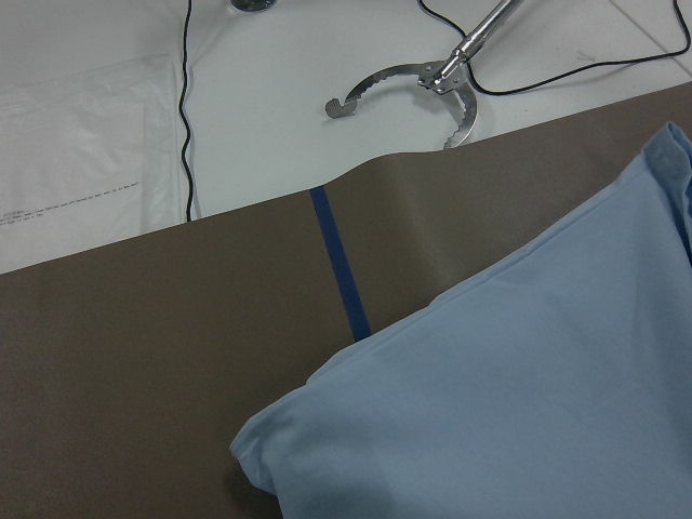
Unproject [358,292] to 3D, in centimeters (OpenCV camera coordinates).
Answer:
(0.7, 1.8, 29.9)

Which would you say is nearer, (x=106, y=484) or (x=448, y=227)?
(x=106, y=484)

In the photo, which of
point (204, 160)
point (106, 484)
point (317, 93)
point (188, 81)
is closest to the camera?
point (106, 484)

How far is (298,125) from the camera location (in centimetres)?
54.2

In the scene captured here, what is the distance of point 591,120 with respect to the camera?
0.351 m

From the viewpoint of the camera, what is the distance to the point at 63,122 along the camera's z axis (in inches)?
23.38

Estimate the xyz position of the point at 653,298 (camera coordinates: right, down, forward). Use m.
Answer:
(0.168, 0.020, 0.274)

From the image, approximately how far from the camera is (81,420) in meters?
0.277

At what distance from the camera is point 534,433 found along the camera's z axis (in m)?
0.244

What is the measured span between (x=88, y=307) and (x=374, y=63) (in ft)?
1.387

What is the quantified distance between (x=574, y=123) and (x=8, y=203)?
0.547m

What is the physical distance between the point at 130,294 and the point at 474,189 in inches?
9.11

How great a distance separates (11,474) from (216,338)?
126mm

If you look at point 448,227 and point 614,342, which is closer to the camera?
point 614,342

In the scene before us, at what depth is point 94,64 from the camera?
0.654 metres

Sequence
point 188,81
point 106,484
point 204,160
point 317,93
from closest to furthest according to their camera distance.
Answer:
1. point 106,484
2. point 204,160
3. point 317,93
4. point 188,81

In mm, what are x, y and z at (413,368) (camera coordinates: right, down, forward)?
(35, 56, 266)

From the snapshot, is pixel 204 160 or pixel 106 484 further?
pixel 204 160

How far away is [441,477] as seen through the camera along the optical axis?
0.238 meters

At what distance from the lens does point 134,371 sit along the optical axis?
0.289 meters

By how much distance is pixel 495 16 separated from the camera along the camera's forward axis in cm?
54.9

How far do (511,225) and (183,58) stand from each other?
0.507 metres

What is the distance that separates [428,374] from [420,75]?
37.1 cm
